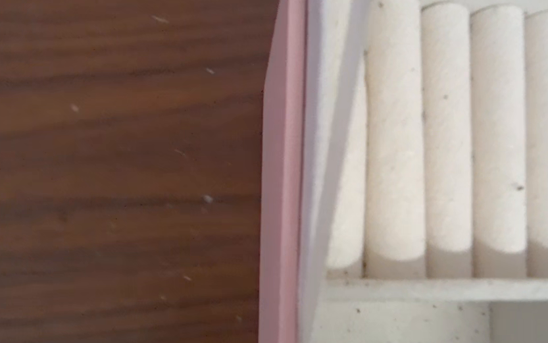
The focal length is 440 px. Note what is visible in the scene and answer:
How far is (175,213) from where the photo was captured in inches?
6.19

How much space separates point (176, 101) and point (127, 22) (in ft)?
0.107

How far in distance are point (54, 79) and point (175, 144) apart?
0.047 m

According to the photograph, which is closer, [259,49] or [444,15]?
[444,15]

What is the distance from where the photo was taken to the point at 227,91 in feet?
0.547

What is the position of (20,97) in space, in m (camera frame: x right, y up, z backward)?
(-0.088, 0.023, -0.160)

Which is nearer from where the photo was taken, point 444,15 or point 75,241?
point 444,15

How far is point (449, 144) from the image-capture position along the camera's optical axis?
0.121 meters

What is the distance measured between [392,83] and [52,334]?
132 millimetres

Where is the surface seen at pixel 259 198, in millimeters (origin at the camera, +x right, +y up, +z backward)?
(-5, -10, -160)

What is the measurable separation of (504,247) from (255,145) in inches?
3.45

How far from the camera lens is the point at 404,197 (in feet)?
0.389

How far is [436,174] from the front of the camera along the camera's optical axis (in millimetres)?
121

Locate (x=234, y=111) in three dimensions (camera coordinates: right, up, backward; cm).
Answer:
(-1.4, 1.9, -16.5)

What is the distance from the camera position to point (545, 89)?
0.395 ft

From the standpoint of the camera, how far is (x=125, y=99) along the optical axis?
6.42 inches

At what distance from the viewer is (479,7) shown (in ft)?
0.407

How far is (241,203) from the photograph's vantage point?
16.0cm
